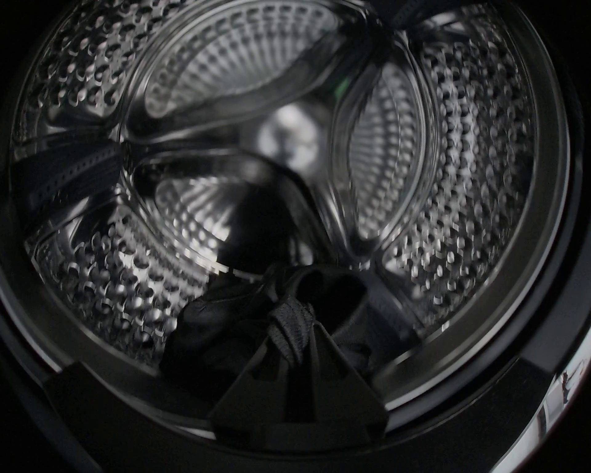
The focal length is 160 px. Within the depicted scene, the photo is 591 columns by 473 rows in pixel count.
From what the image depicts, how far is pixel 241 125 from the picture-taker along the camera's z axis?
0.562ft

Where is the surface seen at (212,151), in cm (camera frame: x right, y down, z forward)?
(-11.2, -11.6, 18.8)

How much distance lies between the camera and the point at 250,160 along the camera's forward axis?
20.1 cm

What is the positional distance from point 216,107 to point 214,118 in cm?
1.5

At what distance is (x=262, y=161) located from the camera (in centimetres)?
20.2

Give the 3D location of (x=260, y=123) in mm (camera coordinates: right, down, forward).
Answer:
(-43, -141, 172)

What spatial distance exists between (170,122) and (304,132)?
18.9 cm

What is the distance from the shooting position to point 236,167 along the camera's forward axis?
204 millimetres

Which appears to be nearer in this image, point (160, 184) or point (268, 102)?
point (268, 102)

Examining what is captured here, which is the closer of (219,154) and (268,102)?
(268,102)

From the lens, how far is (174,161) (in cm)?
18.9

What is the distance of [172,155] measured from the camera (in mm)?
183

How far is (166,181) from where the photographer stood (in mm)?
201

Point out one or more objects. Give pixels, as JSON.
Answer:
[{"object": "black garment", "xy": [216, 326]}, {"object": "perforated steel drum", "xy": [400, 153]}]

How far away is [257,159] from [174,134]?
0.128 m

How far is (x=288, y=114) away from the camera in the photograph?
0.548ft
